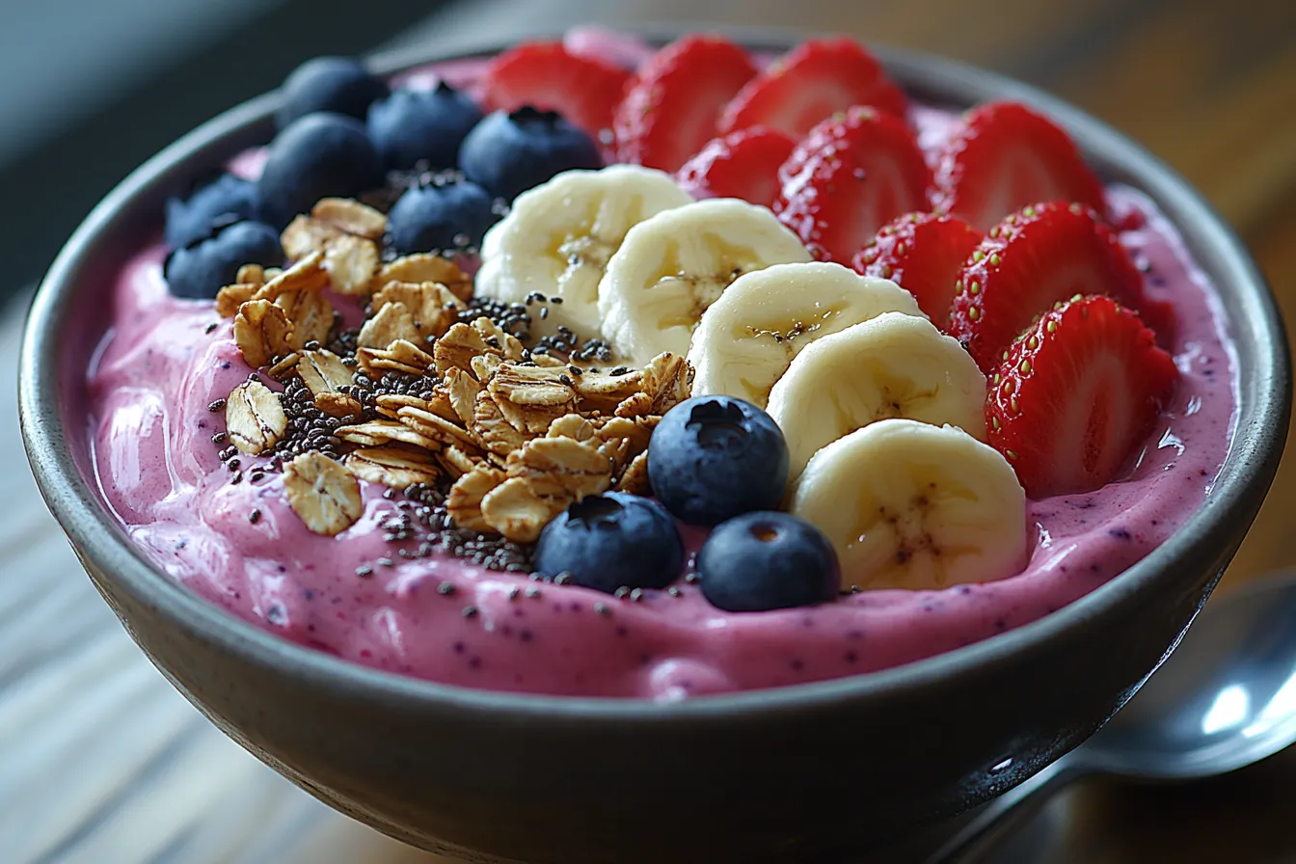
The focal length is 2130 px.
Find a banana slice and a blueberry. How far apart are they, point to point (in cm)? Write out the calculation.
Banana slice: at (915, 505), depth ≈ 26.5 cm
Blueberry: at (612, 544), depth ≈ 25.2 cm
Offset in the image plane ≈ 3.8 cm
Depth offset = 26.5 - 25.2 = 1.3 cm
Distance = √(offset in the image plane² + depth offset²) = √(3.8² + 1.3²) = 4.0 cm
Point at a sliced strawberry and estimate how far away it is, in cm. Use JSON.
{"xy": [1037, 275], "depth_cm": 29.7}
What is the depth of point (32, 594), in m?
0.349
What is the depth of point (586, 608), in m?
0.246
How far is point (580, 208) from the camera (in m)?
0.311
